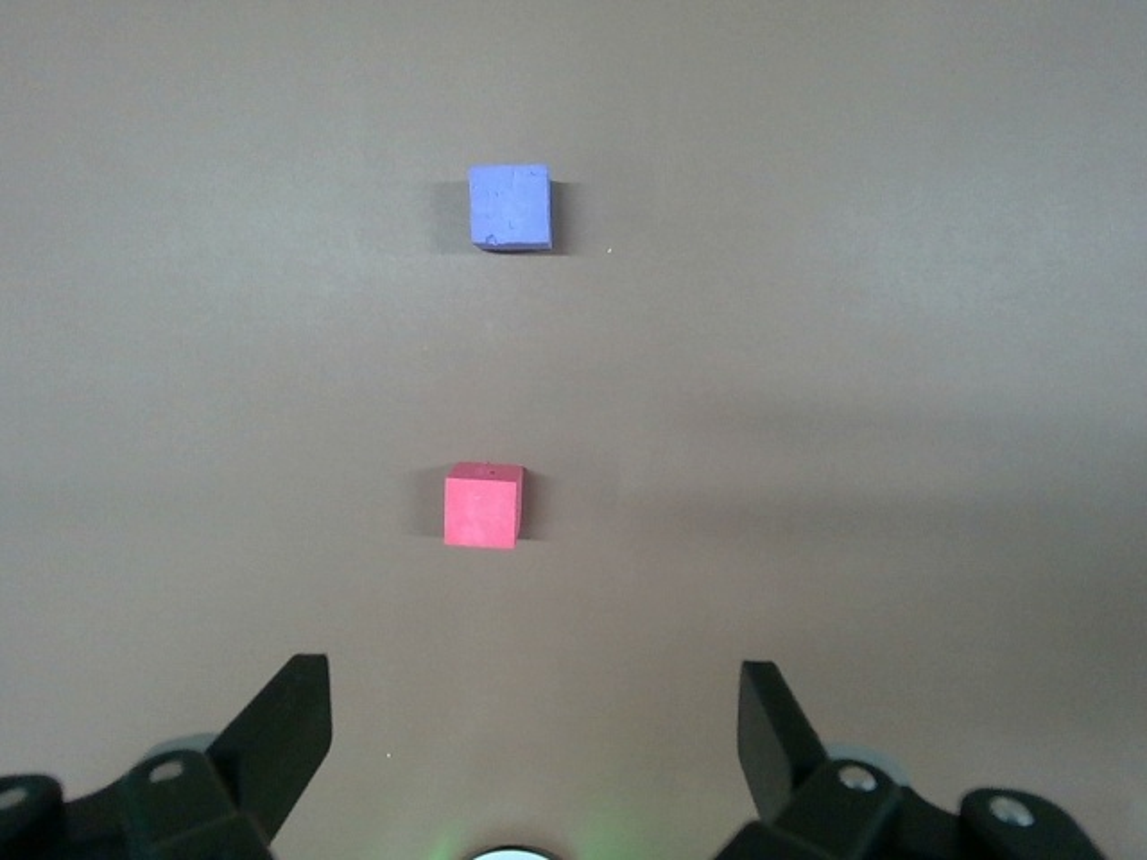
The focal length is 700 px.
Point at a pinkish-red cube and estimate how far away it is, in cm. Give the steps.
Pixel: (484, 491)
Edges: (446, 502), (521, 507)
Size in pixels = √((521 − 446)² + (507 − 502)²) = 75 px
True size ≈ 6.3 cm
Distance = focal length × true size ÷ size in pixels = 700 × 6.3 ÷ 75 = 58.8 cm
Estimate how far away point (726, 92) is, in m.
0.584
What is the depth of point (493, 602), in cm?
66.1
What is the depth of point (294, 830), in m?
0.704
